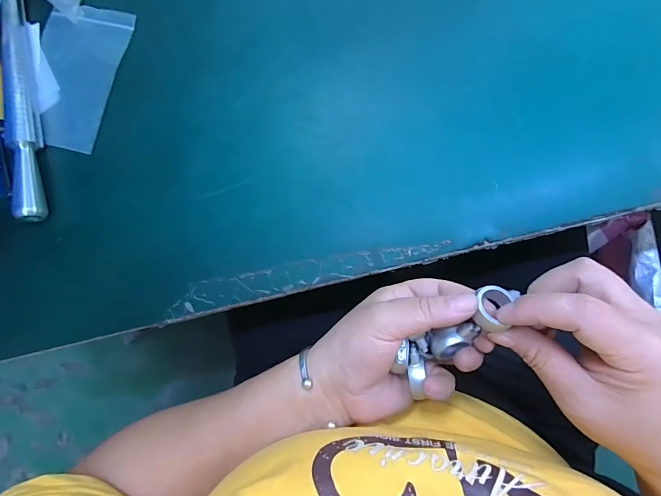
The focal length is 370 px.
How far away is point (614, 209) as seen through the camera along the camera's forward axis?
25.5 cm

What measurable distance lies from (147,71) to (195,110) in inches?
2.22

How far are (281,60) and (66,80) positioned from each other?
0.184m

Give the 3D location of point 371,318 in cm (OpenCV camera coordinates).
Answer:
(2.5, 4.1, 21.8)

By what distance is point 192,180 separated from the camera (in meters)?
0.298

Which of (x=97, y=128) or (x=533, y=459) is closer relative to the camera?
(x=533, y=459)

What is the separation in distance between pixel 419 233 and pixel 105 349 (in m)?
1.170

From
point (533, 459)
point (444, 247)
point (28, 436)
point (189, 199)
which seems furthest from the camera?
point (28, 436)

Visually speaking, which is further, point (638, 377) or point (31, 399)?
point (31, 399)

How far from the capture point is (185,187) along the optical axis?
0.977ft

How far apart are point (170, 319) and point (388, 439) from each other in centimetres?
18.5

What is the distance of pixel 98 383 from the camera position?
1.181m

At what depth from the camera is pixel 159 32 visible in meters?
0.315

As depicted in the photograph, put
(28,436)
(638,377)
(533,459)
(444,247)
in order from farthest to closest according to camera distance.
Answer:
(28,436)
(444,247)
(533,459)
(638,377)

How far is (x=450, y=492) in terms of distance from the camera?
181mm

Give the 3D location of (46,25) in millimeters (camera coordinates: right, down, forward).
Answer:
(-241, -190, 324)

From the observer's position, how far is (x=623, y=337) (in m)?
0.169

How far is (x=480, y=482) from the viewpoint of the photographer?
0.185 metres

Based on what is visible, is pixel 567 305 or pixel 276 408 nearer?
pixel 567 305

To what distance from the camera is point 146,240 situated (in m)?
0.314

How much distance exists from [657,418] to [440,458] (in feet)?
0.342

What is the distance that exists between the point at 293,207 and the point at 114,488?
0.214 m

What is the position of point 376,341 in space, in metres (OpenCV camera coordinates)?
(0.027, 0.054, 0.216)
